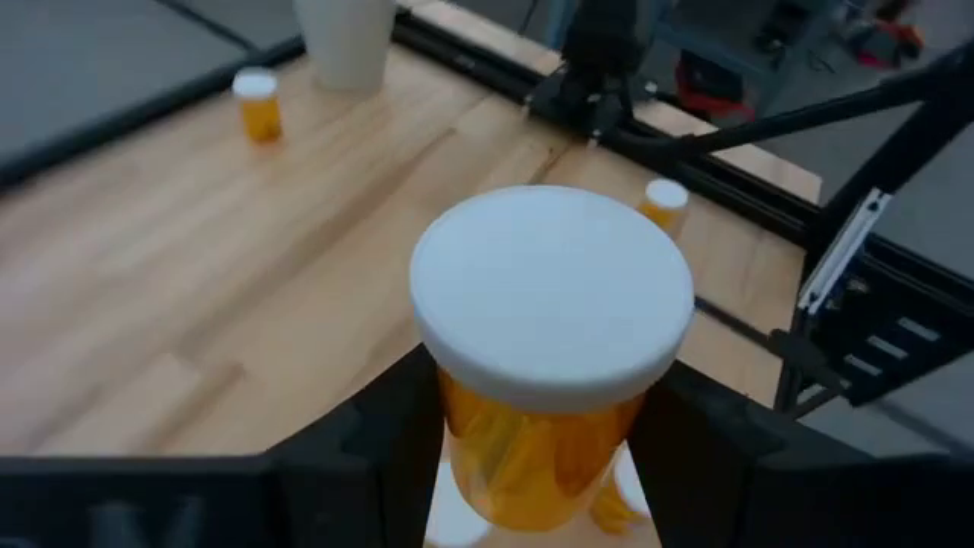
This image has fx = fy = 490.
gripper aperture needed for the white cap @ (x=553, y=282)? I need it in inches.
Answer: 1.7 inches
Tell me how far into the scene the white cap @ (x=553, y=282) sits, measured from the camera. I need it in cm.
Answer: 8.0 centimetres
